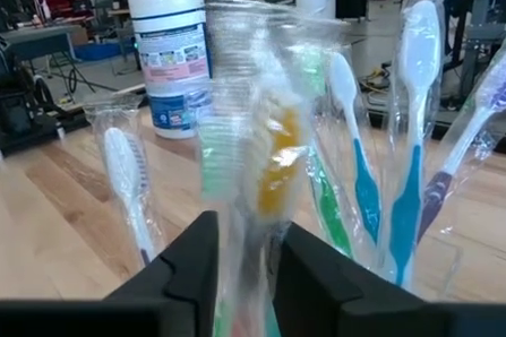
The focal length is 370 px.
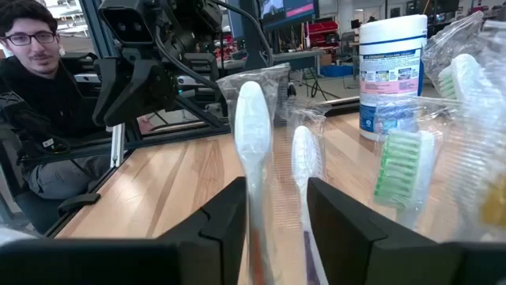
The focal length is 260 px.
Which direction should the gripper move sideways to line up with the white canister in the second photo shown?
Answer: right
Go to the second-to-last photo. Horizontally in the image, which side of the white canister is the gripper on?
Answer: right
